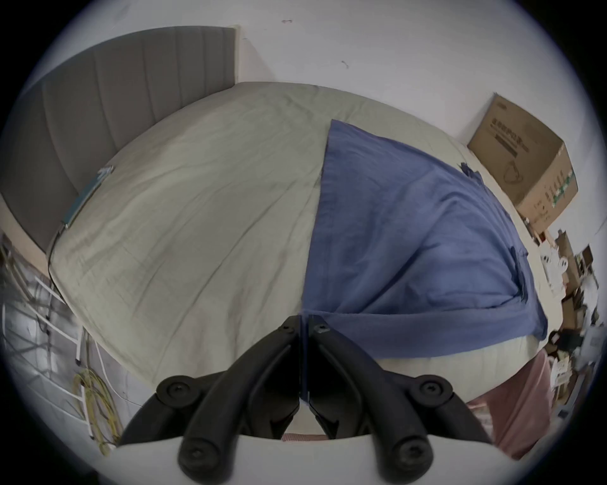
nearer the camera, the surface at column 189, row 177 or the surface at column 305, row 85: surface at column 189, row 177
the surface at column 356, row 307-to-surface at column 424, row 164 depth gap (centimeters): 17.2
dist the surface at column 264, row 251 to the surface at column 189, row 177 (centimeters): 16.5
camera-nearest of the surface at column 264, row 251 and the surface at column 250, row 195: surface at column 264, row 251
